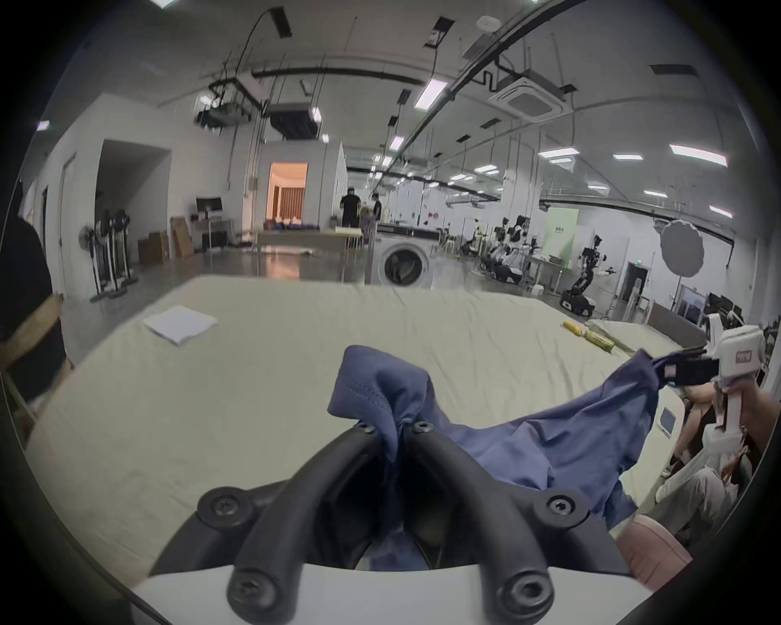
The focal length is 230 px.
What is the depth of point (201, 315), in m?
0.535
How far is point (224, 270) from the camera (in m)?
3.038
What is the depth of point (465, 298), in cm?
107.8
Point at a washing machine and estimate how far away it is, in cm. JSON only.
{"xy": [402, 250], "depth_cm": 202.0}
